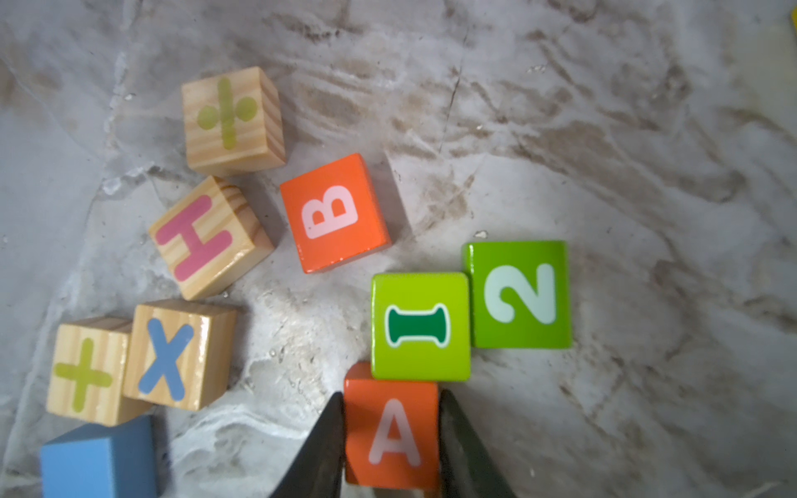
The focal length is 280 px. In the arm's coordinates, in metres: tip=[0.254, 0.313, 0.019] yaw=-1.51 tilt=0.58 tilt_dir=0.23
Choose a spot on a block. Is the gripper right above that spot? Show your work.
Block: at (391, 434)
Spot straight below the gripper: (394, 406)
Gap right in the image ≈ 0.001 m
Gap up in the image ≈ -0.003 m
Image right, in the arm's axes = (cos(yaw), sin(yaw)) = (cos(-1.51), sin(-1.51)) = (0.061, -0.998)
Image up, in the arm's axes = (-sin(yaw), cos(yaw)) = (0.998, 0.061)
Move = gap right * image right + gap up * image up = 0.001 * (0.061, -0.998) + (-0.003) * (0.998, 0.061) = (-0.003, -0.001) m
Target = tip + move = (0.254, 0.313) + (-0.003, -0.001) = (0.251, 0.312) m
Length of the move = sqrt((-0.003)^2 + (-0.001)^2) = 0.003 m
Lined up (within 0.02 m)? 0.003 < 0.02, so yes
